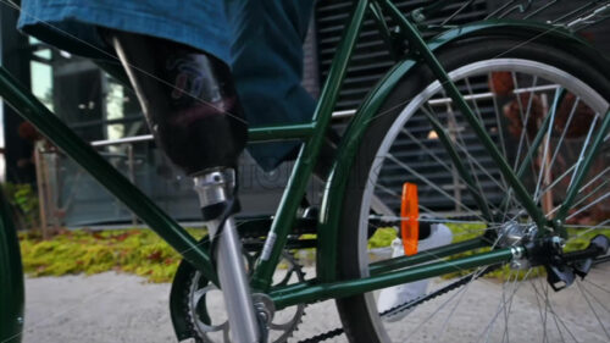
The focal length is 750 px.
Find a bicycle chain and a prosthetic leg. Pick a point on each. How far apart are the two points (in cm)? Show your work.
Bicycle chain: at (408, 304), depth ~ 138.4 cm
Prosthetic leg: at (197, 148), depth ~ 105.2 cm
Offset in the image plane ~ 44.2 cm
Depth offset = 138.4 - 105.2 = 33.2 cm
Total distance = sqrt(offset in the image plane**2 + depth offset**2) = sqrt(44.2**2 + 33.2**2) = 55.3 cm
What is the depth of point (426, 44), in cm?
133.3
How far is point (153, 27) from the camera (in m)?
1.032
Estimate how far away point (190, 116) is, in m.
1.047
